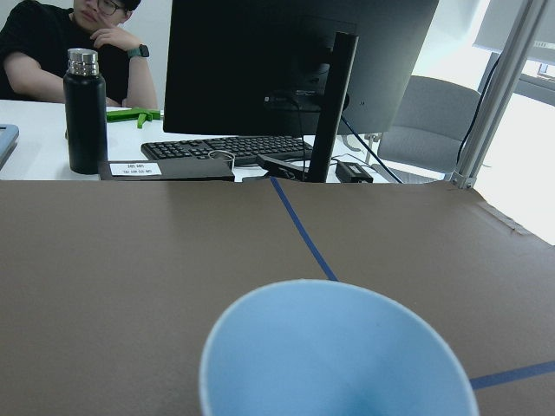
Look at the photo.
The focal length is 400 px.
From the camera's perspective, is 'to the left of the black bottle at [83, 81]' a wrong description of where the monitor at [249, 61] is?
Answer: Yes
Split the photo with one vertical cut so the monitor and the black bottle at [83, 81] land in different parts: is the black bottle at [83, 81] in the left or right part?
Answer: Left
